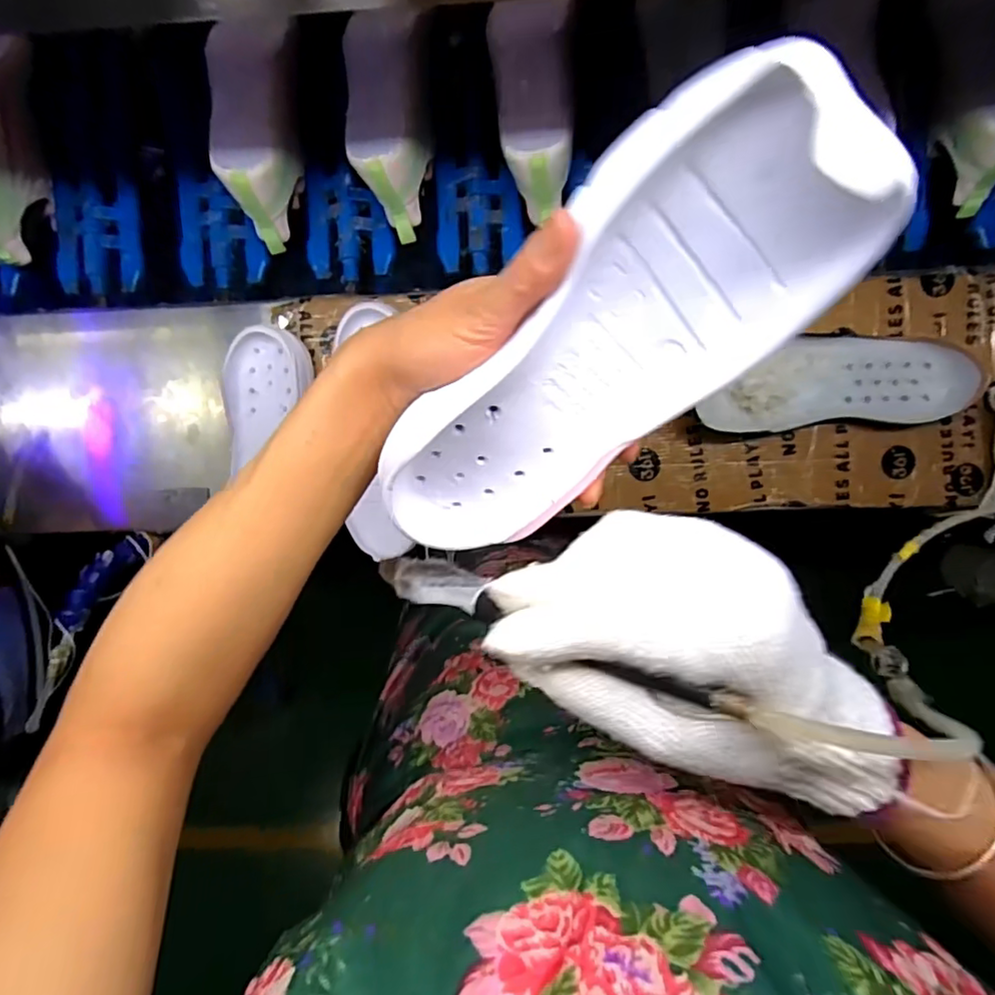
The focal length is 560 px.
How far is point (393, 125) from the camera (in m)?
0.51
